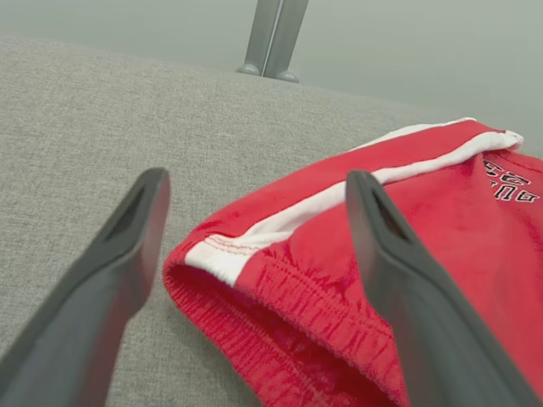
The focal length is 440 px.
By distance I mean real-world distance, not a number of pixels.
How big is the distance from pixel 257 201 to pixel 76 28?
0.584m

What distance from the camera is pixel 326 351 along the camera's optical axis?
157mm

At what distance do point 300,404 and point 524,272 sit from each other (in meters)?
0.132

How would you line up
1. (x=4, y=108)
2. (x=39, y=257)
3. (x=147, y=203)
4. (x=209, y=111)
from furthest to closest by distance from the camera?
(x=209, y=111)
(x=4, y=108)
(x=39, y=257)
(x=147, y=203)

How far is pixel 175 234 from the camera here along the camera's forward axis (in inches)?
8.58

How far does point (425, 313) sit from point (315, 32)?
648 millimetres

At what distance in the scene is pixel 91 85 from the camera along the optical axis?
0.304 metres

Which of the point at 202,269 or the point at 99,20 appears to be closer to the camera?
the point at 202,269

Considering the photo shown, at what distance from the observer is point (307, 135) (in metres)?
0.315

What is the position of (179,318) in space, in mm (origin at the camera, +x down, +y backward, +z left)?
(49, -188, 39)

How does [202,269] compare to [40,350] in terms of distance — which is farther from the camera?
[202,269]

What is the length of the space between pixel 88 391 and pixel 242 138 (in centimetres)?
23.9

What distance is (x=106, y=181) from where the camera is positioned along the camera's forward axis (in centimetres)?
23.3

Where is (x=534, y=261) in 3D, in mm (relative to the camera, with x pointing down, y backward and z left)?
(28, -220, -128)

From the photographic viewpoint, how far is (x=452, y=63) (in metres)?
0.698

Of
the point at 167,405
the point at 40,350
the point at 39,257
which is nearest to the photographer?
the point at 40,350

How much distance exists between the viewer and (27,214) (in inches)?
8.10

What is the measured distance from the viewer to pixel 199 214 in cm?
23.1

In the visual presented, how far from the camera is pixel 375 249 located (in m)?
0.084

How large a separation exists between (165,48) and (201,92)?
1.229 ft

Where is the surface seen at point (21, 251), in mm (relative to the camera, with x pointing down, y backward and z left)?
(22, -191, 112)

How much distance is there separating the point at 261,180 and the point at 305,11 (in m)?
0.461

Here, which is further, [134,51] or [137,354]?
[134,51]
